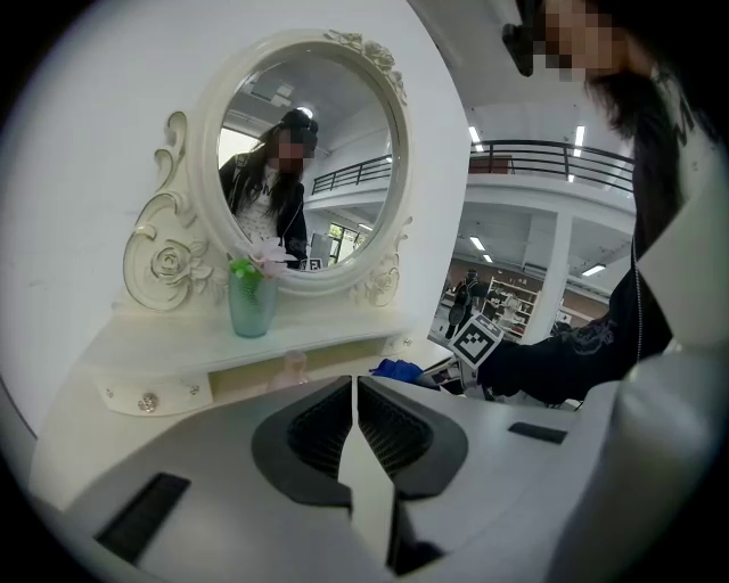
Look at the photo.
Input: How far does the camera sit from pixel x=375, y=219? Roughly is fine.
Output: 48 cm
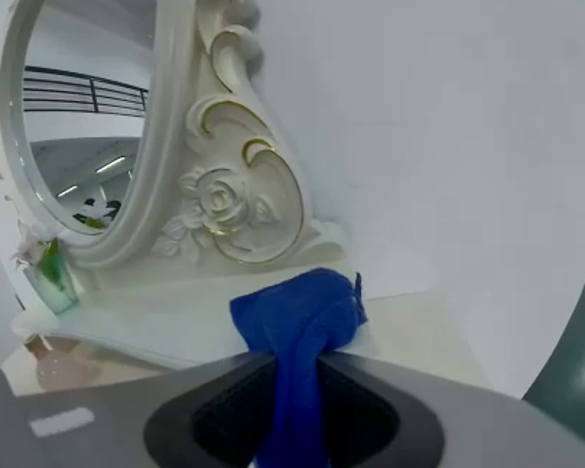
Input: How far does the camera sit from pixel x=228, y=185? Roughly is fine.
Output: 21 cm
